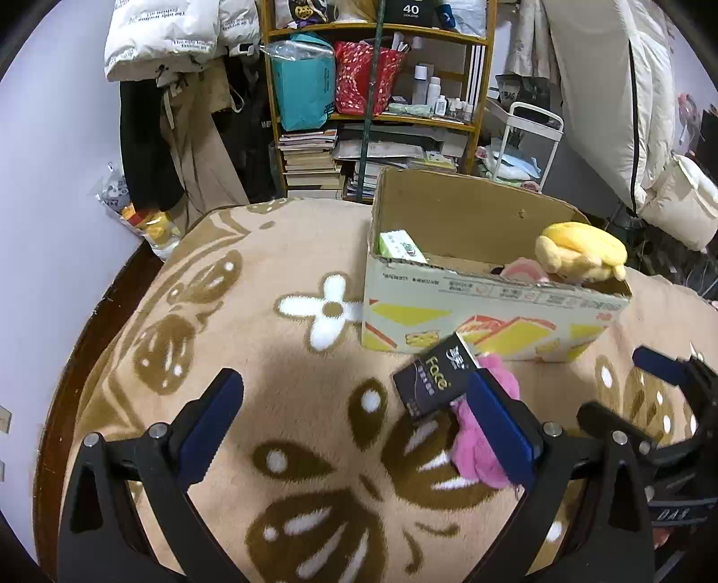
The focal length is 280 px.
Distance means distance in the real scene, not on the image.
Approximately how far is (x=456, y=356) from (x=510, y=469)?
128 mm

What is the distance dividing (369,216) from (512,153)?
0.73m

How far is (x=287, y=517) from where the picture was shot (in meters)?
0.15

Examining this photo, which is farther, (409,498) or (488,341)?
(488,341)

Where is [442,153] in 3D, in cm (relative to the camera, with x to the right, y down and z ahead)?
(32.3, -51.7, 89.6)

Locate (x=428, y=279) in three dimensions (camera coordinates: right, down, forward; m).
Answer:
(0.045, -0.008, 0.167)

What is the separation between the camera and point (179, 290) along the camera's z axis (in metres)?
0.31

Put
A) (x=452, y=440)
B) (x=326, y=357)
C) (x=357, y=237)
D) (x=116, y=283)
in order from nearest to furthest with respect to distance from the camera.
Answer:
(x=452, y=440) < (x=326, y=357) < (x=357, y=237) < (x=116, y=283)

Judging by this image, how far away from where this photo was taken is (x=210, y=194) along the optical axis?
33.99 inches

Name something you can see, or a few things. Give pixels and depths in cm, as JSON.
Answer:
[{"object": "box", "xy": [485, 305], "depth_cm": 17.8}, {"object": "green tissue pack", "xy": [399, 247], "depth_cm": 21.7}, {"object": "bookshelf", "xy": [419, 120], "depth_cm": 74.8}, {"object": "patterned blanket", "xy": [251, 314], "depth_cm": 27.2}]

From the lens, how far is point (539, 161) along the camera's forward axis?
2.774ft

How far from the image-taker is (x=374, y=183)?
0.96m

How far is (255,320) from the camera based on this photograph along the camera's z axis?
267 mm

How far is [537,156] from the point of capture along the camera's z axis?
2.780ft

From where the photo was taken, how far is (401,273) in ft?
0.55

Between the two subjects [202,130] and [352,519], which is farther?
[202,130]

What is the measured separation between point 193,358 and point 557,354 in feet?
1.21

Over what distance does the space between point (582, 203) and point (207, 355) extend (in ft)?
5.62
